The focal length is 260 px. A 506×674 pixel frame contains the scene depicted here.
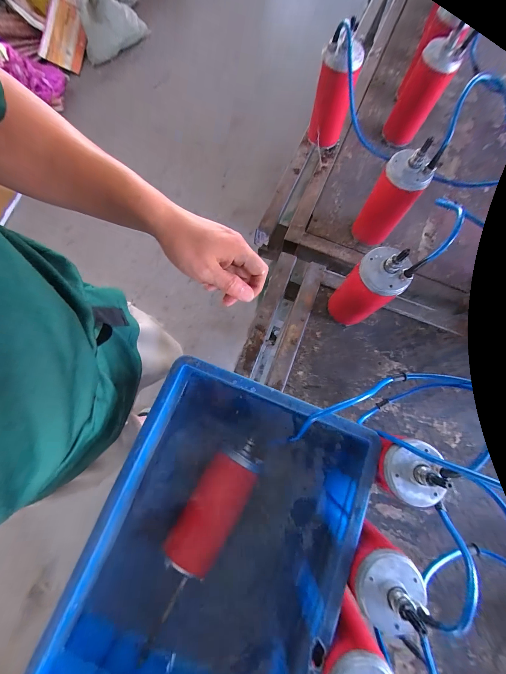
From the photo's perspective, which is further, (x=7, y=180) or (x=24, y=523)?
(x=24, y=523)

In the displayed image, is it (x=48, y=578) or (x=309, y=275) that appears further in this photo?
(x=48, y=578)

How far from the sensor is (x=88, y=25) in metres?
1.637

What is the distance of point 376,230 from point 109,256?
1.293 metres

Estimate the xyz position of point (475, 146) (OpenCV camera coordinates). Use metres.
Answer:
(0.546, -0.468, 0.647)

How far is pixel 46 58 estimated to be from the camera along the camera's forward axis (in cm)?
162.9

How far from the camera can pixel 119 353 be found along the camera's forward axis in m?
0.395

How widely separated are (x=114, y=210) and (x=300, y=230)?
1.343 ft

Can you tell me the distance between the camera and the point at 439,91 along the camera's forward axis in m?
0.541

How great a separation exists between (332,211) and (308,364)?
1.191ft

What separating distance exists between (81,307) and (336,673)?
18.71 inches

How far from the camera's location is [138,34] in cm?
166.2

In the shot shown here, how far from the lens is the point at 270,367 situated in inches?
20.09

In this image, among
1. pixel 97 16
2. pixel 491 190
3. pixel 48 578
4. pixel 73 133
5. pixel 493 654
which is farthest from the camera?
pixel 97 16

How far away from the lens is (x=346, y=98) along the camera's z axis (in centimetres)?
54.6

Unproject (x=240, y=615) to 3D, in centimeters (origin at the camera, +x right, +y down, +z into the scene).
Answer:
(-1.6, 36.8, 34.9)

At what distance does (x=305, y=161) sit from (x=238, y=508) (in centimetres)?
73.2

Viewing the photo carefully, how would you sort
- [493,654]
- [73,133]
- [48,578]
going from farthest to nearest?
[48,578] → [493,654] → [73,133]

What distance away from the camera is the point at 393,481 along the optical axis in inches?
12.38

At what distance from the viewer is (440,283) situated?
0.555 meters

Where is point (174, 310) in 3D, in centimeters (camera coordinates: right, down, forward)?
(-40.6, -13.7, 136.6)

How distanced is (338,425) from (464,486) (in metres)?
0.320

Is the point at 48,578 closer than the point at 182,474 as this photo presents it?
No
